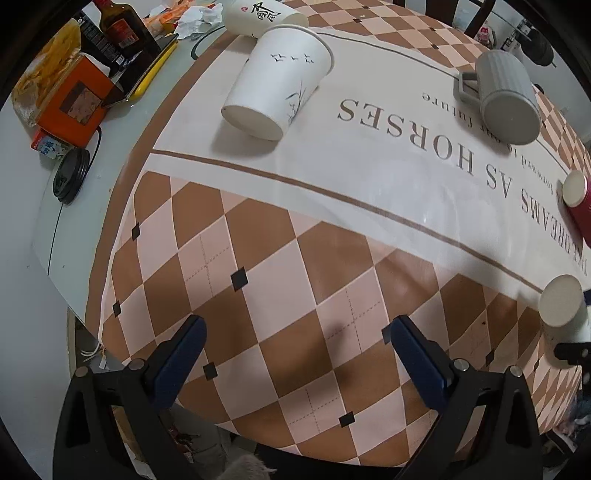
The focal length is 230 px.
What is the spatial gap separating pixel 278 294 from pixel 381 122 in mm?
179

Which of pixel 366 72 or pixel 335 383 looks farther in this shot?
pixel 366 72

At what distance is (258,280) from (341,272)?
0.206 feet

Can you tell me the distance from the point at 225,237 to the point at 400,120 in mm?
195

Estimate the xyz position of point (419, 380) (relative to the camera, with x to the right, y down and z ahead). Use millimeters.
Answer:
(51, 55, 74)

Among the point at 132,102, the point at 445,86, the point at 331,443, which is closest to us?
the point at 331,443

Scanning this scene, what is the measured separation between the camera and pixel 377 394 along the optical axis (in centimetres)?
14.9

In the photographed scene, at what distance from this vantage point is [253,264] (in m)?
0.173

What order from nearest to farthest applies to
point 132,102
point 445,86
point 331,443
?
point 331,443 < point 445,86 < point 132,102

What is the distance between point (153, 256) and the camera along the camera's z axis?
184 mm

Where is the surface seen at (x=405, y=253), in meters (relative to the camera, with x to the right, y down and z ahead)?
(0.083, 0.003, 0.162)

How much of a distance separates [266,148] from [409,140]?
132mm

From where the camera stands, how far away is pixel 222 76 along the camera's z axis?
20.7cm

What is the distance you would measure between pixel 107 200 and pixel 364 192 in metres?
0.285

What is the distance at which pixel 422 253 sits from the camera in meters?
0.160

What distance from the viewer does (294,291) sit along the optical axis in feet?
0.545

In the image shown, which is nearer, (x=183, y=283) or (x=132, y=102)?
(x=183, y=283)

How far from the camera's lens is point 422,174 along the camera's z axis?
16.8cm

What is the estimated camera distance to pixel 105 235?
19.4 cm

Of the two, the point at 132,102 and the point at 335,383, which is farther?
the point at 132,102

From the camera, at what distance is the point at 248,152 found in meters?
0.187

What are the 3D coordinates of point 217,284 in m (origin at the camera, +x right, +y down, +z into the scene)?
(-0.065, 0.028, 0.173)

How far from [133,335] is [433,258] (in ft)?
0.947
